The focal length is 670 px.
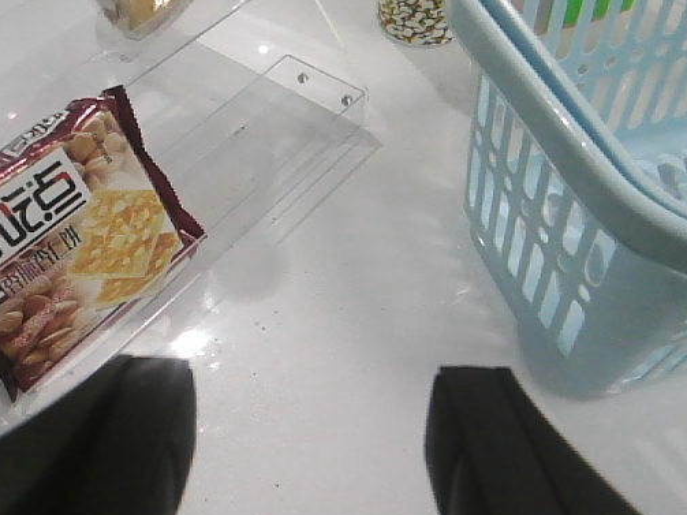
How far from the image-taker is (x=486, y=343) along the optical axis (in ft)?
1.366

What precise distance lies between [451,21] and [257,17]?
1.101 ft

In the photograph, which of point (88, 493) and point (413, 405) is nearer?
point (88, 493)

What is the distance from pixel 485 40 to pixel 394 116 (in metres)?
0.236

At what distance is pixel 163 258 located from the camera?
16.36 inches

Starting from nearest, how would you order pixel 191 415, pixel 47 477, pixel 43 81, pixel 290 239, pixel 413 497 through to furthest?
pixel 47 477, pixel 191 415, pixel 413 497, pixel 290 239, pixel 43 81

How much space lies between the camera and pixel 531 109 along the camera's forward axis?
279 millimetres

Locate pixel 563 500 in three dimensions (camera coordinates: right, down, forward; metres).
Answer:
(0.026, 0.029, 0.082)

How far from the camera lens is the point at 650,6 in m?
0.407

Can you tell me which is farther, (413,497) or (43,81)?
(43,81)

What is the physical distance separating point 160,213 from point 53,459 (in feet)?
1.102

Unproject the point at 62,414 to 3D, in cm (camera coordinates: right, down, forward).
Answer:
(-3.8, 2.1, 9.0)

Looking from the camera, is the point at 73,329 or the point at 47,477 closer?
the point at 47,477

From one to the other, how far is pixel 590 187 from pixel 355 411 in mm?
196

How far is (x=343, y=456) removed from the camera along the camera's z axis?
37.3 centimetres

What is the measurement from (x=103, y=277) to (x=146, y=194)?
55 millimetres

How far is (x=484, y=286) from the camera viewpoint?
44.1 cm

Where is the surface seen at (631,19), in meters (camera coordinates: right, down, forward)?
(0.172, -0.142, 0.410)

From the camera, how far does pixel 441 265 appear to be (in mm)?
450

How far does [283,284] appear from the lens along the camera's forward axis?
440 mm

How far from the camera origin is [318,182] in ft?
1.624

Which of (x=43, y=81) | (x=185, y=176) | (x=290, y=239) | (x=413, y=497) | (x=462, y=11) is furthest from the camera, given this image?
(x=43, y=81)

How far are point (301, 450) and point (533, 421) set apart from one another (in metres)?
0.294
